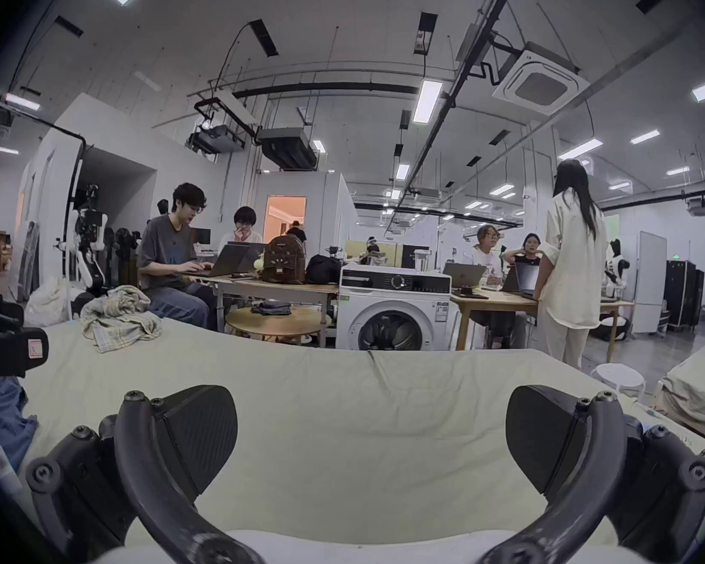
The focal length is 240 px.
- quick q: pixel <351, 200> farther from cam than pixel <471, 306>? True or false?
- true
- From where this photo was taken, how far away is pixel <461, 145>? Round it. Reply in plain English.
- Estimated at 6.4 metres.
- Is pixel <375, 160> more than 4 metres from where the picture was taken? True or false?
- true
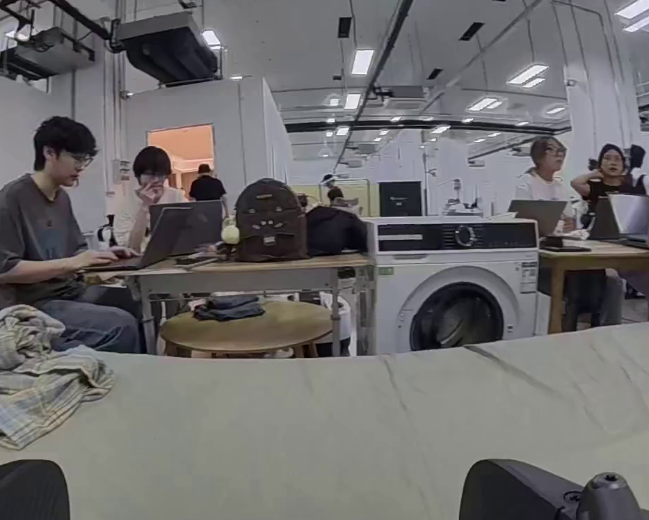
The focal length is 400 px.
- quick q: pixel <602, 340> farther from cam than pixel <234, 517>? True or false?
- true
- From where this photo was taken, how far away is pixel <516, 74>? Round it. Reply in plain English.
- Estimated at 6.9 metres.
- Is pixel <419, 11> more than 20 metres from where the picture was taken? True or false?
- false
